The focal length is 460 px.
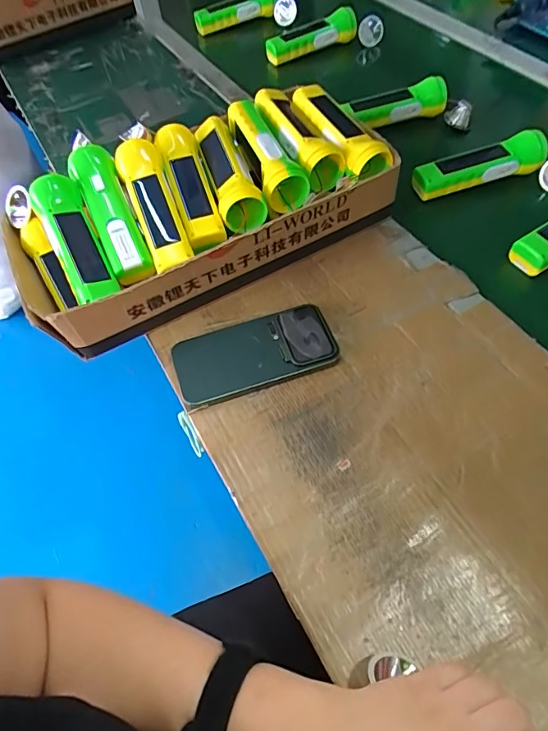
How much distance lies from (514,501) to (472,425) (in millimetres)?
74

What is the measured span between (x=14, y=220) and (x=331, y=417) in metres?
0.42

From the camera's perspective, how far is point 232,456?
421mm

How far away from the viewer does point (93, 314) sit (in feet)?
1.45

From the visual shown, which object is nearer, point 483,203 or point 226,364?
point 226,364

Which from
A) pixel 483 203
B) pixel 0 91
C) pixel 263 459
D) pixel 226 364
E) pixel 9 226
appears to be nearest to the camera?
pixel 263 459

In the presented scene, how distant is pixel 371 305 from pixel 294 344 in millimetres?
107

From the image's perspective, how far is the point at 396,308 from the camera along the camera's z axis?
0.50 metres

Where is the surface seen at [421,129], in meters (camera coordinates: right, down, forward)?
(0.228, -0.365, 0.716)

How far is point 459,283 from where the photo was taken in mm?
516

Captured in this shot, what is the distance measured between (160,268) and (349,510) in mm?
297

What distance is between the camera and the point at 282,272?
21.34 inches

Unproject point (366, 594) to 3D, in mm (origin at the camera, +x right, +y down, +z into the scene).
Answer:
(71, 176, 349)

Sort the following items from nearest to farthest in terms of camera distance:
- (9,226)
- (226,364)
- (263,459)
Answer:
(263,459) → (226,364) → (9,226)

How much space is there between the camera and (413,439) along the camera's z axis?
1.373 feet

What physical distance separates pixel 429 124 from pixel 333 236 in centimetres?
31.9

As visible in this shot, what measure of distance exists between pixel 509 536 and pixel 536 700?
10.8 centimetres

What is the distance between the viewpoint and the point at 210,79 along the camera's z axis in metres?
0.81

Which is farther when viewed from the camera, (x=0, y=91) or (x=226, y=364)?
(x=0, y=91)

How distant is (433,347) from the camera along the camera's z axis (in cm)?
47.1

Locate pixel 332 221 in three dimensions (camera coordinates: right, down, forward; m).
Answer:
(0.066, -0.162, 0.521)

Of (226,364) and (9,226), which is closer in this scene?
(226,364)

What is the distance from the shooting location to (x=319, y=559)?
1.203ft
